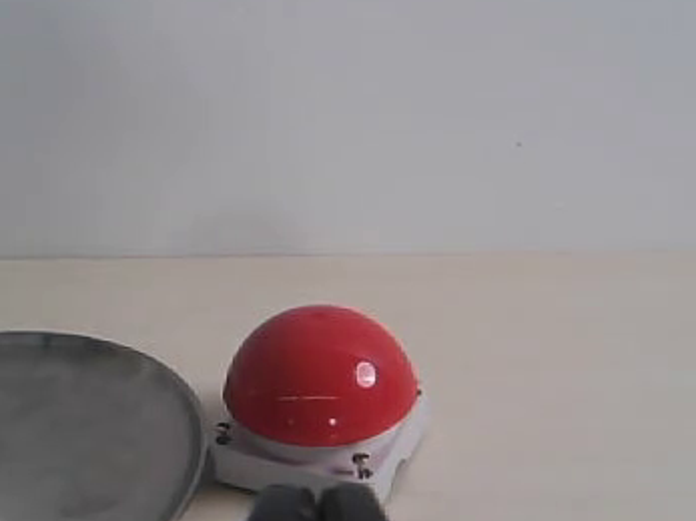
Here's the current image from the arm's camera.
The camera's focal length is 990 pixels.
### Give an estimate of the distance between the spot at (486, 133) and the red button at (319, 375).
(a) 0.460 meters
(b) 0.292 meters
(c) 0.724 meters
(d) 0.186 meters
b

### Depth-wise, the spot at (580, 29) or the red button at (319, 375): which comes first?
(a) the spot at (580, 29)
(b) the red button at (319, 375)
b

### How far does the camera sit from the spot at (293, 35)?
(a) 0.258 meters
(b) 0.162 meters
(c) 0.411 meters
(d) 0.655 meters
d

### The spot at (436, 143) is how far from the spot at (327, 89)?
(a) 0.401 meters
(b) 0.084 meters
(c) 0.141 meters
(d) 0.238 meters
b

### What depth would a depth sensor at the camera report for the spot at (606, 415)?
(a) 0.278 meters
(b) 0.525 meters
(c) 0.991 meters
b

